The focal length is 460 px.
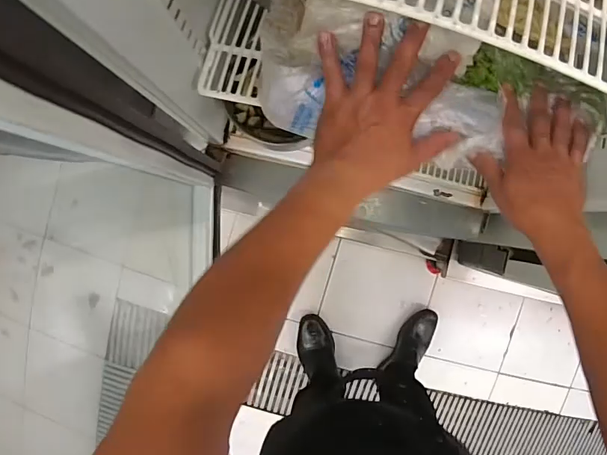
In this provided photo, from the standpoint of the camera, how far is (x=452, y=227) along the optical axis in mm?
857

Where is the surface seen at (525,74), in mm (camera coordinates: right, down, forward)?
(226, -164, 419)

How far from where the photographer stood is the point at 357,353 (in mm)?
1292

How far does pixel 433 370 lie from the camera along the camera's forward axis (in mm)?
1296

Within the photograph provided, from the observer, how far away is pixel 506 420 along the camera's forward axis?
1352mm

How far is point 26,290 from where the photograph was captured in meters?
1.326

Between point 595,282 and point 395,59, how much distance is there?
0.872 feet

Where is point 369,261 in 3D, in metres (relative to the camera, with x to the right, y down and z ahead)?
(0.190, 0.098, 1.309)

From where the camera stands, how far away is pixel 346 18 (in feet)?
1.224

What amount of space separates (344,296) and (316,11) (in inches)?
40.16

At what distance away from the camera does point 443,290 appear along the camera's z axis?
132.2cm

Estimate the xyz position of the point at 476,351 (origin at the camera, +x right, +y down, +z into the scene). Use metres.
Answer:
(0.535, 0.387, 1.319)

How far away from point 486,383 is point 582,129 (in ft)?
3.712

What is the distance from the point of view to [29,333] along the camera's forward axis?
4.380 ft

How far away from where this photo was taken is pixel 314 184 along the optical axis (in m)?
0.389

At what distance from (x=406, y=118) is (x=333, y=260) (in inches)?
36.65
